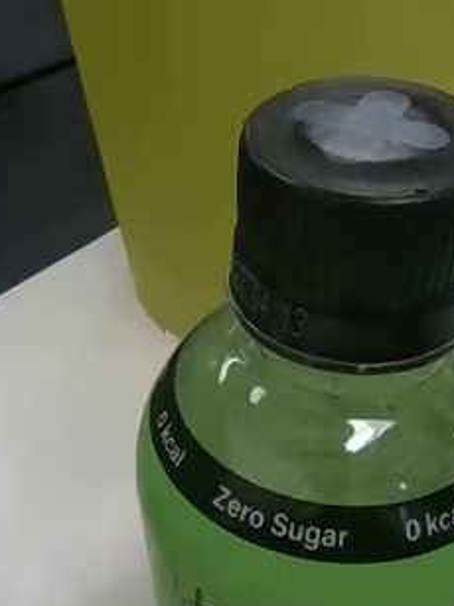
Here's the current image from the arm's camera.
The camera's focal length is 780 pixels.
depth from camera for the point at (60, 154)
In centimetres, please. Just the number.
196
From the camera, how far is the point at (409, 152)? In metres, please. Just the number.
0.08
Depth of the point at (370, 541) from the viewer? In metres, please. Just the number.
0.10
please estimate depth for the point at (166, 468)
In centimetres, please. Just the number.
11
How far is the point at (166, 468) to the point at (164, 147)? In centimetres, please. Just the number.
20
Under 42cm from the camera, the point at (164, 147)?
Yes.
